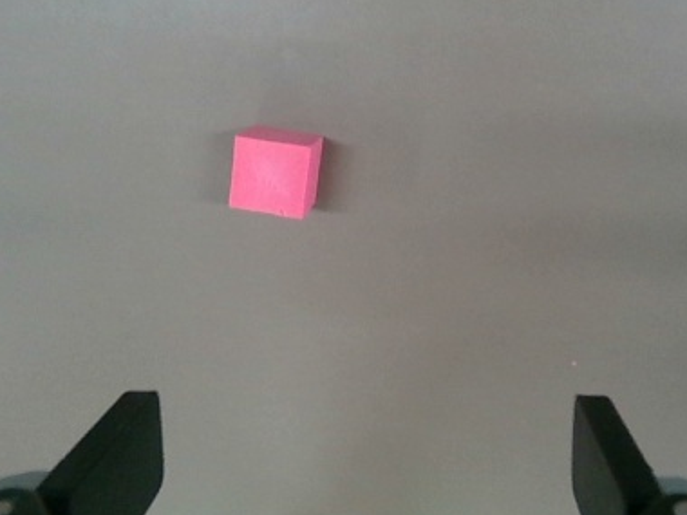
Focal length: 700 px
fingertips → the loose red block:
411 millimetres.
